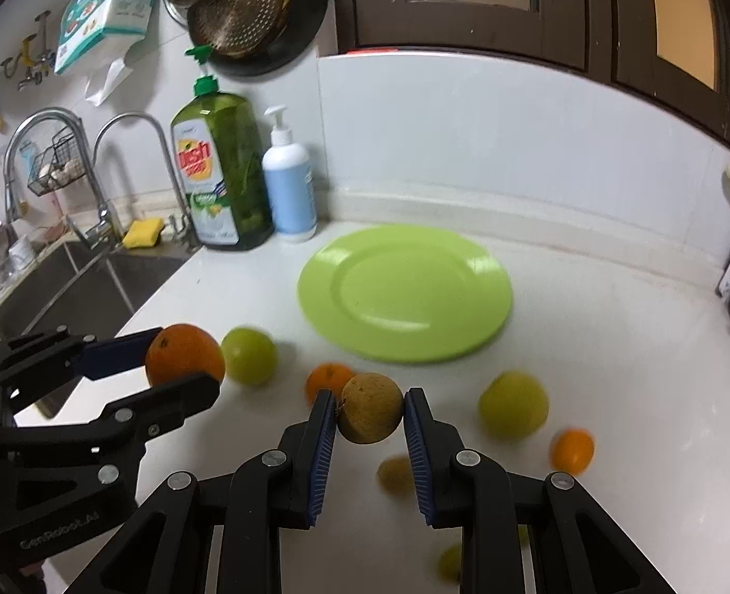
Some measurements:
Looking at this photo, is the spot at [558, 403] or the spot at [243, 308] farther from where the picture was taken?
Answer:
the spot at [243, 308]
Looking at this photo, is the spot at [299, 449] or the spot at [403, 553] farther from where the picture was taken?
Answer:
the spot at [403, 553]
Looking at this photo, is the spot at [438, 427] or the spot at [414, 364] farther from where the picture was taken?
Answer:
the spot at [414, 364]
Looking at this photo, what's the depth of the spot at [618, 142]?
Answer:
28.4 cm
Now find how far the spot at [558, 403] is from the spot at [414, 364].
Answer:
13.0 cm
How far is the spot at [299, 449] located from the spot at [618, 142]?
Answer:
47.5 cm
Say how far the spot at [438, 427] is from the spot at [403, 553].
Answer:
12.6 cm
